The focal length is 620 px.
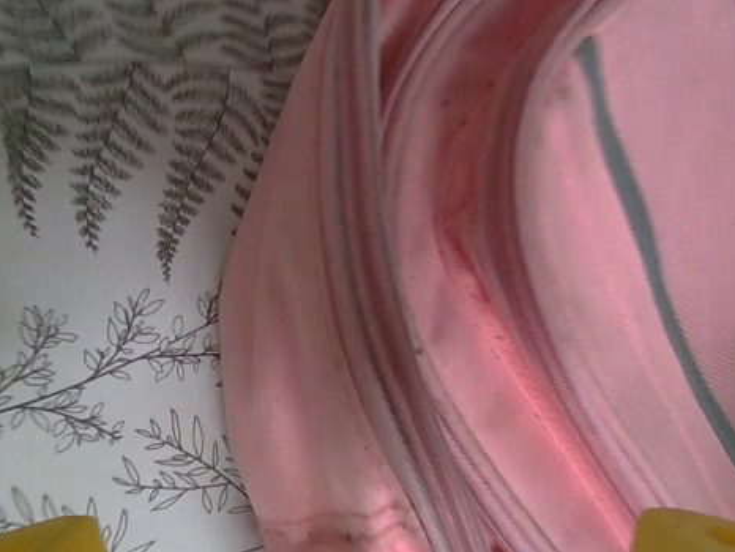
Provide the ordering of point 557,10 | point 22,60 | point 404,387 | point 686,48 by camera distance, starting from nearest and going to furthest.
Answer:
point 404,387 < point 22,60 < point 557,10 < point 686,48

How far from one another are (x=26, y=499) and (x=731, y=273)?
0.221 m

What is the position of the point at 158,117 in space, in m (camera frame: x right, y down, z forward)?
(-0.049, -0.037, 0.146)

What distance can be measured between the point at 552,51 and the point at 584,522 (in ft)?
0.388

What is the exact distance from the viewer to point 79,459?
5.19 inches

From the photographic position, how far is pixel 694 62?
0.612ft

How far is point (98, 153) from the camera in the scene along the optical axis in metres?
0.138

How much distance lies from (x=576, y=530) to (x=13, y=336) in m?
0.143

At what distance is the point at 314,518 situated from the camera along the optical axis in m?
0.123

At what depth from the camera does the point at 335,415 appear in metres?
0.115

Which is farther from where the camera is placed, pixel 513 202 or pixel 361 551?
pixel 513 202

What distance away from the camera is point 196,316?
0.489ft

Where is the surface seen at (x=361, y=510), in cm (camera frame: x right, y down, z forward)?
(-0.1, 4.4, 11.4)

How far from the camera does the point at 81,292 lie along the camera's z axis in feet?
0.440

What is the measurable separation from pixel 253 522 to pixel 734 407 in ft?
0.556

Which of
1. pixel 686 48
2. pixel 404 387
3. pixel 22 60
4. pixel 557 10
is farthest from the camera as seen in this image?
pixel 686 48

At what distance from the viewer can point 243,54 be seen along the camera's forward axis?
0.160 m

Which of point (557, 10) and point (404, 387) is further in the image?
point (557, 10)

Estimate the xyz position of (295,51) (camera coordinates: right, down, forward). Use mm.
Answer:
(-19, -60, 168)

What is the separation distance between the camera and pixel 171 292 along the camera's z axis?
0.146m

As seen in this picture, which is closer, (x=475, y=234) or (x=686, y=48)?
(x=475, y=234)

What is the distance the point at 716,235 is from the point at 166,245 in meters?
0.174

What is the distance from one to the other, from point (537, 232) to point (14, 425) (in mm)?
119
